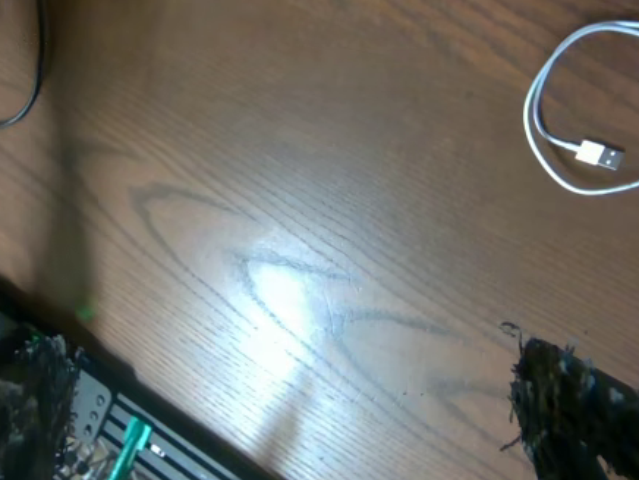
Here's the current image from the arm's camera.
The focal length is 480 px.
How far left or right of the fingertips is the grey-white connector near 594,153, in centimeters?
right by 20.9
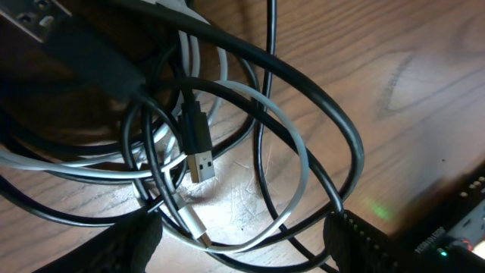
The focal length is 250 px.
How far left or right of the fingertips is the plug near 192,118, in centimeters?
left by 2.1
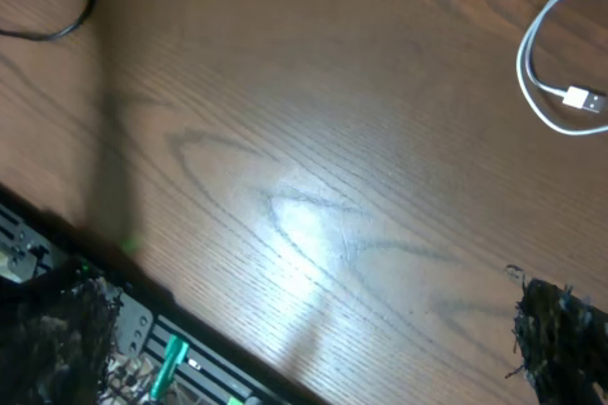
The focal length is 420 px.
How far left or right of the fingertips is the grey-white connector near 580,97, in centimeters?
right by 20.7
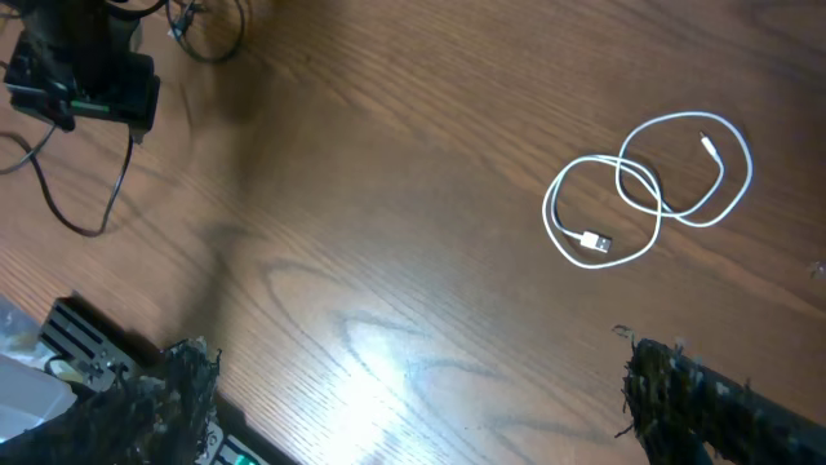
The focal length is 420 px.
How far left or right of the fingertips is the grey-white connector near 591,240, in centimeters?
right by 17.5
